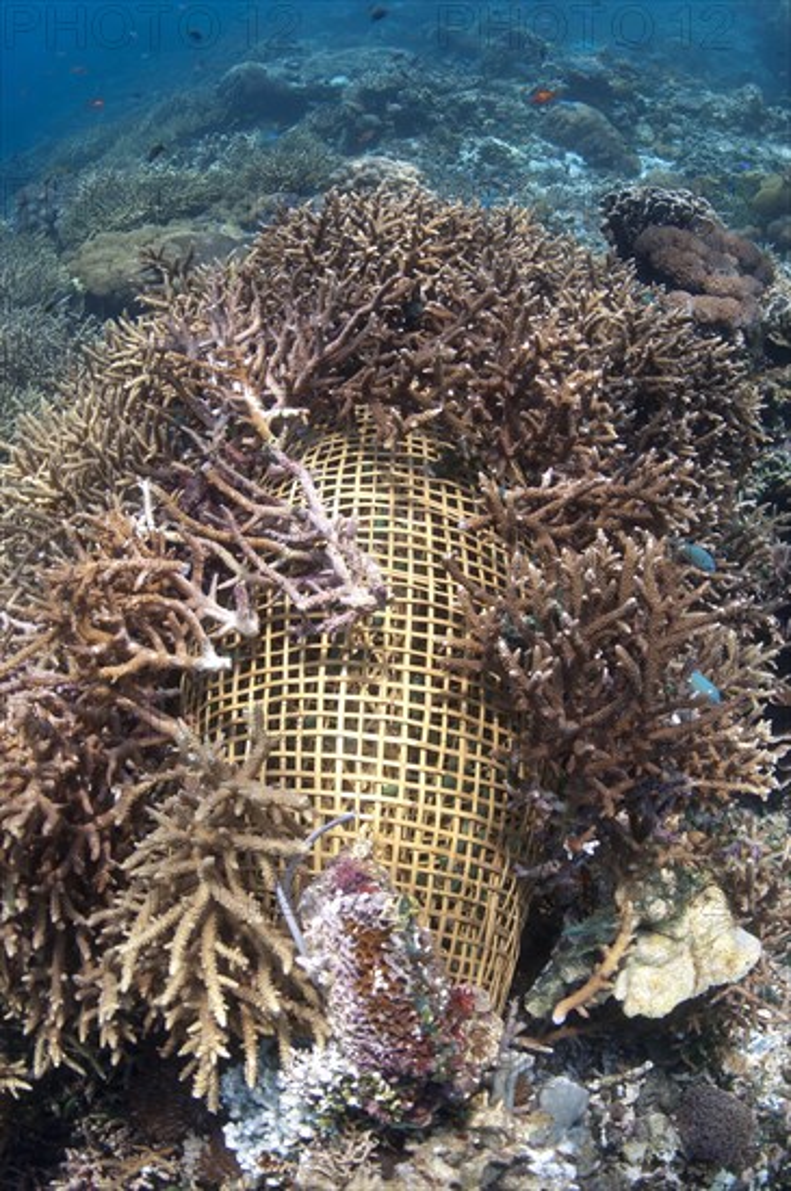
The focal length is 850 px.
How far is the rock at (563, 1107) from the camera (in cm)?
275.6
